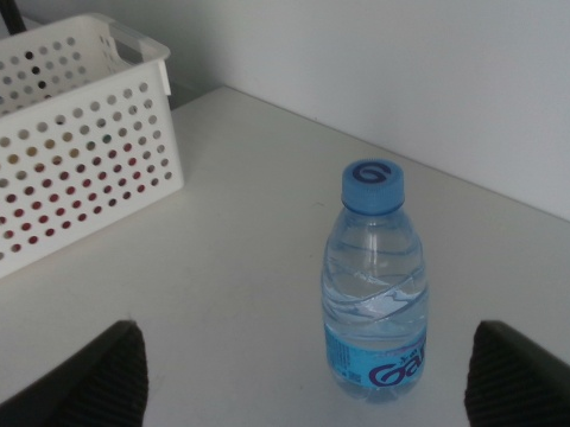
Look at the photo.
Could you estimate how far the surface at 456,307 is from the camera? Round it. Approximately 0.42 m.
How far away does the surface at 324,179 sit from the point where this was shot? Round it. Approximately 0.57 m.
Camera-to-surface at 139,88 range? Round it. Approximately 0.46 m.
Quick one: depth of the surface at 217,158? Round it. Approximately 0.63 m.
